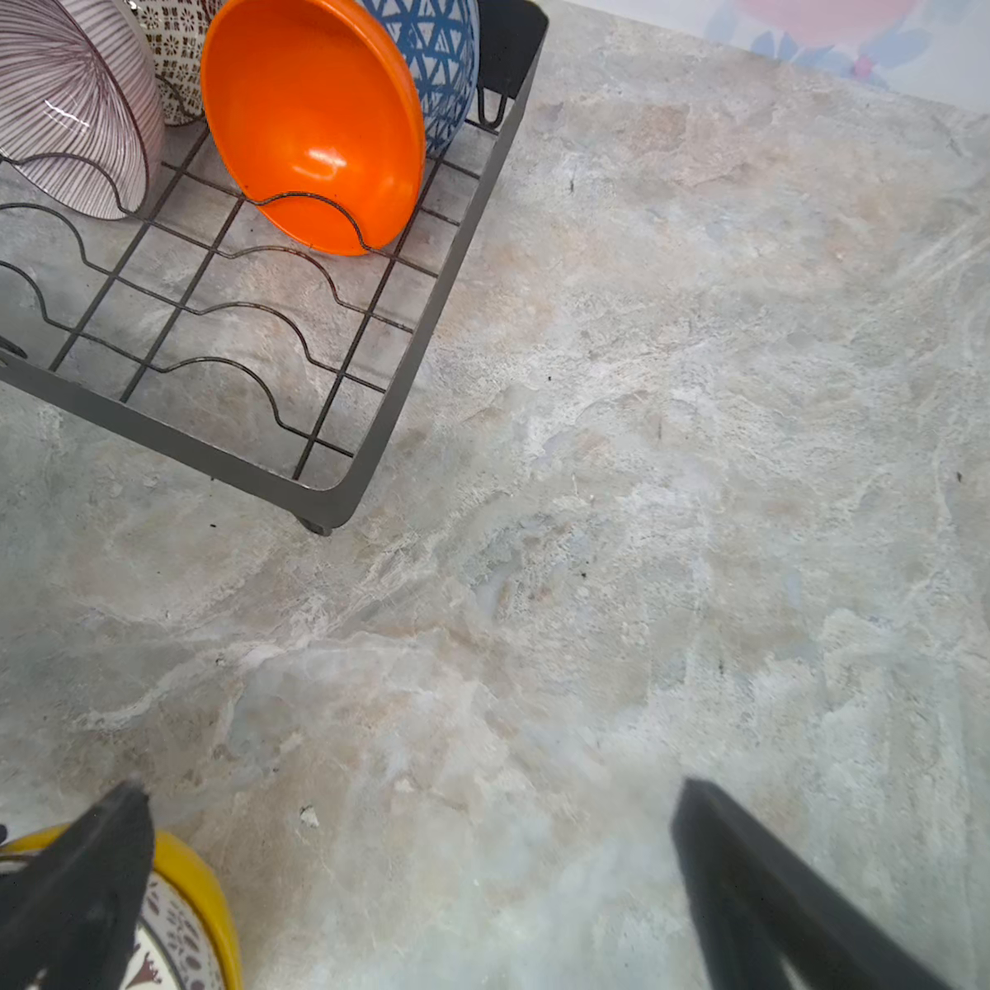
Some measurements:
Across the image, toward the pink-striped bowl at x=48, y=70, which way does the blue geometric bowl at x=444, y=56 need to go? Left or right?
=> left
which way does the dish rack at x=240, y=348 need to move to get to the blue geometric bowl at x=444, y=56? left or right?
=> right
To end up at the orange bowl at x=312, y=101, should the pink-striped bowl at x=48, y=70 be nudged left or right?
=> right
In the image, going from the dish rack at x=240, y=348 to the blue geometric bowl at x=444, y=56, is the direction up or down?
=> up
